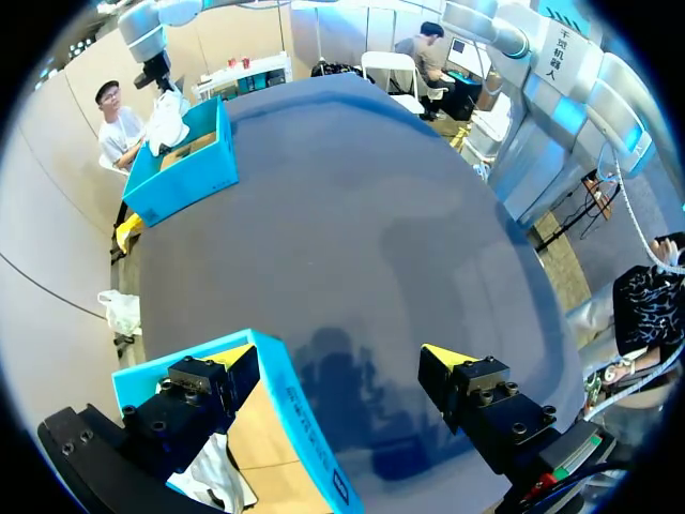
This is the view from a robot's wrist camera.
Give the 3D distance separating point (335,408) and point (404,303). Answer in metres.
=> 0.220
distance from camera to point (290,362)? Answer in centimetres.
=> 34.6
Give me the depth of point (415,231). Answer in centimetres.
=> 45.5
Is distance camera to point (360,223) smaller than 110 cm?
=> yes
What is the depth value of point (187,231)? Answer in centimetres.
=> 45.8
